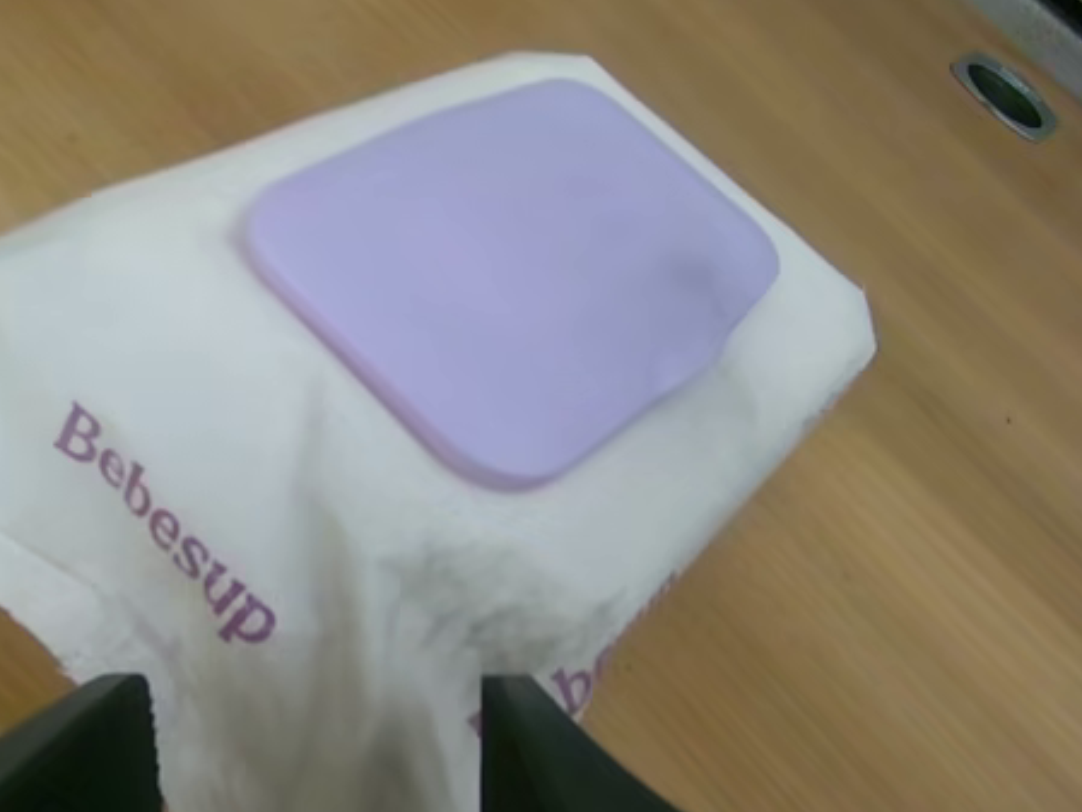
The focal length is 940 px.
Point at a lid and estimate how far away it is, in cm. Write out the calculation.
Location: (507, 273)
Opposite edges: (390, 131), (657, 403)
Apparent span = √((657 - 390)² + (403 - 131)²) = 381 px
True span ≈ 6.9 cm
Depth = focal length · true span / apparent span = 940 · 6.9 / 381 = 17.0 cm
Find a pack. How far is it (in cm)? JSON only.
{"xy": [114, 490], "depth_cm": 13.4}
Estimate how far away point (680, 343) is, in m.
0.173
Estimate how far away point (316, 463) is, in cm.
13.3
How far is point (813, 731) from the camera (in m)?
0.242
